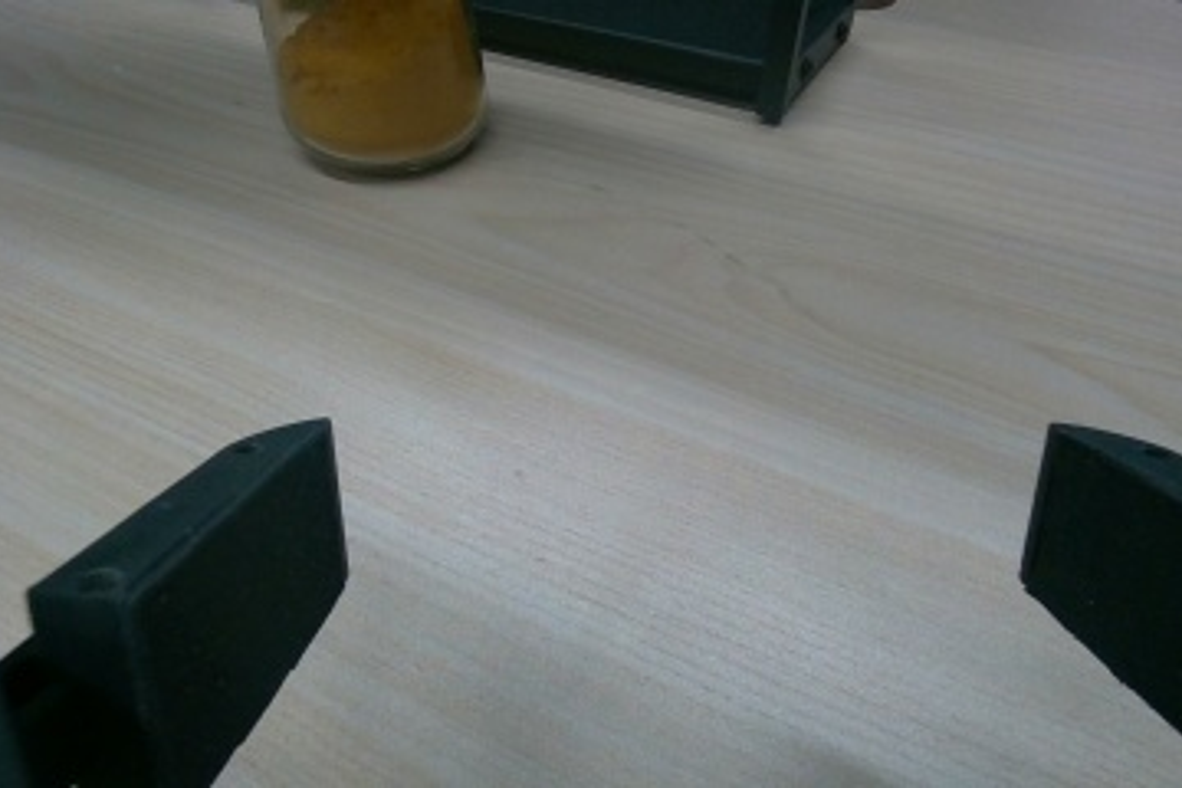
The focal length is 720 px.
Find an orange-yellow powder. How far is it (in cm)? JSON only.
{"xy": [372, 77], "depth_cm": 23.7}
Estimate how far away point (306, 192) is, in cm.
25.8
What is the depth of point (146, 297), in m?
0.212
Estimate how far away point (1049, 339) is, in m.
0.210
